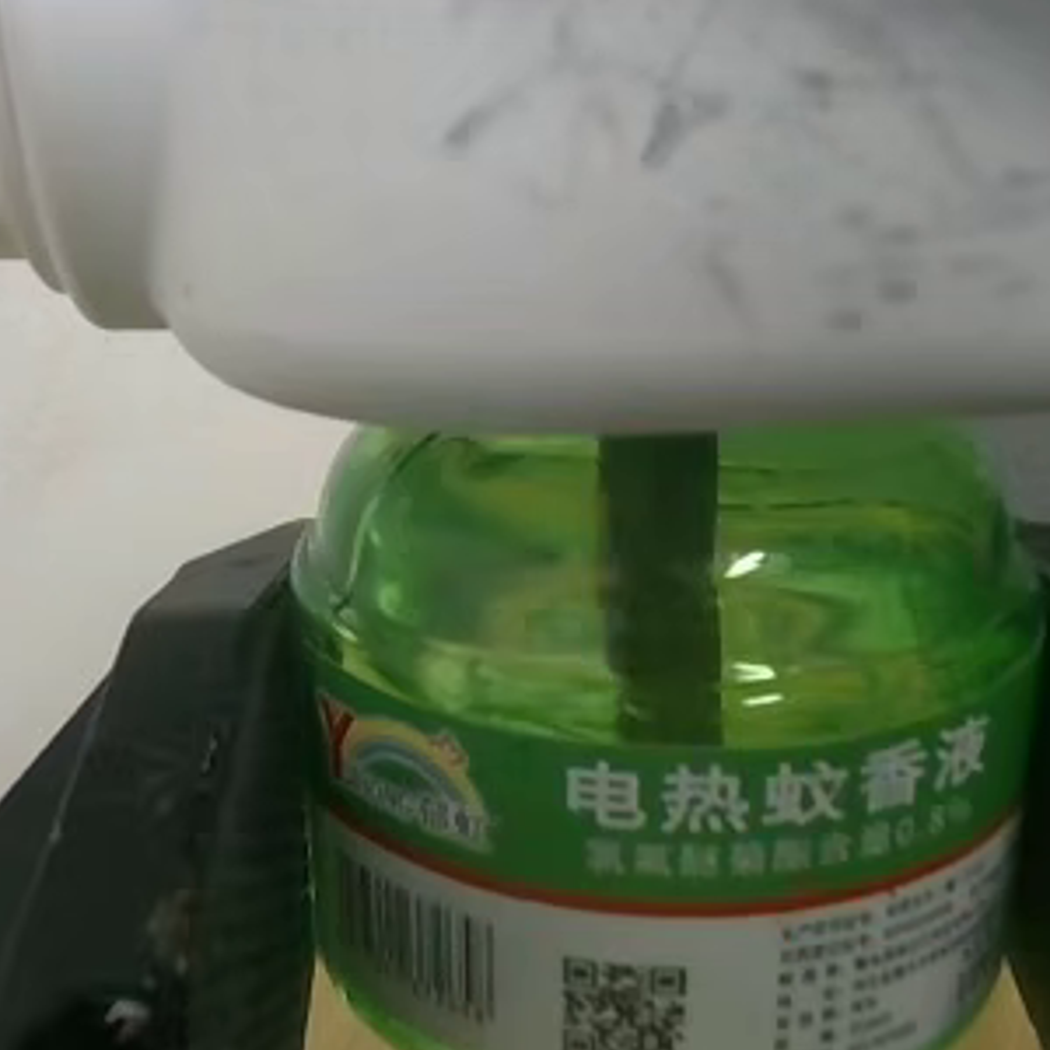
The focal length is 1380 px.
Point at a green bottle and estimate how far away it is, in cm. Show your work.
Location: (638, 876)
Opposite edges: (315, 783), (1022, 774)
Apparent span = sqrt((1022 - 315)^2 + (783 - 774)^2) = 707 px
Physical span ≈ 3.7 cm
Depth = focal length * physical span / apparent span = 1380 * 3.7 / 707 = 7.2 cm
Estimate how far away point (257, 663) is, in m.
0.073
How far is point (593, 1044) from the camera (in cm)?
7.0
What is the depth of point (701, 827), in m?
0.065
